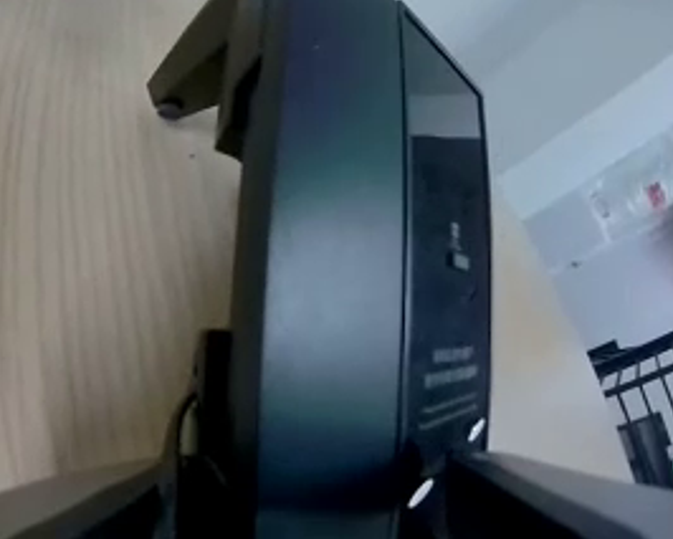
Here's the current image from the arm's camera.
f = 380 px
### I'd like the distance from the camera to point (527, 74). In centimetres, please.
70.4 cm

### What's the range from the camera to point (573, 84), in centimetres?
65.0 cm

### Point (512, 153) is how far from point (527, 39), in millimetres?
242 mm

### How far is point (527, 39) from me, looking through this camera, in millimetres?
686 mm

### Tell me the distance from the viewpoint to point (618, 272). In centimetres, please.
412.1 cm

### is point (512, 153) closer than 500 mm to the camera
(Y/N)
N

